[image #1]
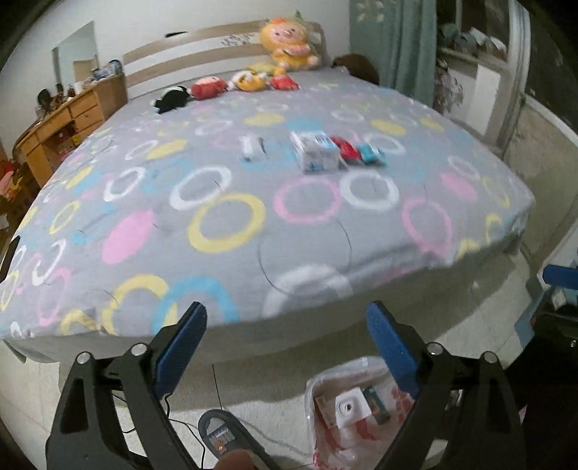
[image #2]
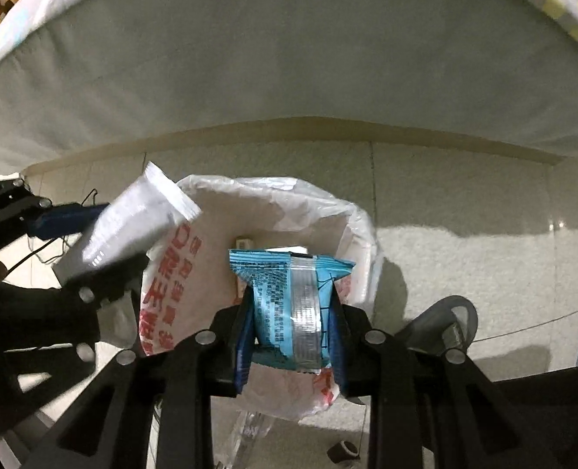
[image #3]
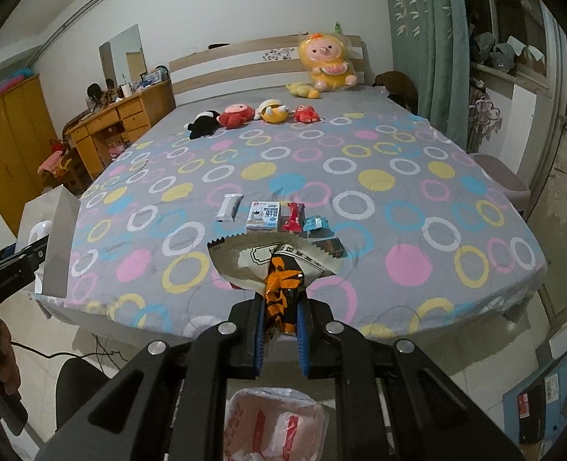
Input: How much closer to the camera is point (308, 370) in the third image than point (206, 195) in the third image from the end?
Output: 25.2 cm
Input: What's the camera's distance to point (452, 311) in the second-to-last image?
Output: 38.9 cm
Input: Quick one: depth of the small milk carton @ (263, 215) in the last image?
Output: 47.6 cm
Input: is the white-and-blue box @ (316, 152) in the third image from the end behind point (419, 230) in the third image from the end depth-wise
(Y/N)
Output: Y
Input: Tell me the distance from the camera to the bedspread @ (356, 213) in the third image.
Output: 51.3 cm
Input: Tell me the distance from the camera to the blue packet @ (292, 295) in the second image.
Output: 10.0 cm
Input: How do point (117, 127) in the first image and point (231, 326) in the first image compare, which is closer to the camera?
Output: Point (231, 326) in the first image
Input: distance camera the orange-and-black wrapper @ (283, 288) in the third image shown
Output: 10.5 cm
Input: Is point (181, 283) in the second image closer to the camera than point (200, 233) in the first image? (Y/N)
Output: N
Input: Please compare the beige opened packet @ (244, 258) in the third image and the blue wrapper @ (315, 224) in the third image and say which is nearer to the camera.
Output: The beige opened packet
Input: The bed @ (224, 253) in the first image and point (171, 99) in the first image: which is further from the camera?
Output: Point (171, 99) in the first image
